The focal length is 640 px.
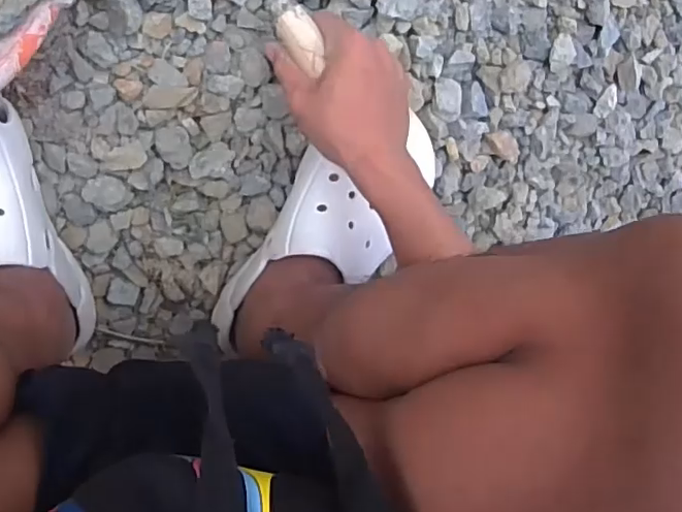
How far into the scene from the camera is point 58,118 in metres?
0.461

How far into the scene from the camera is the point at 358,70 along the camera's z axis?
424mm

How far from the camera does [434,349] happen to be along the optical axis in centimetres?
22.0

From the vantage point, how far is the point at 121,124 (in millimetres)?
477

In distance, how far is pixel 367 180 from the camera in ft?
1.380

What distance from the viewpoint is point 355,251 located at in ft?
1.642

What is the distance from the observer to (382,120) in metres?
0.428

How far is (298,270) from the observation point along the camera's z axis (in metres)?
0.485
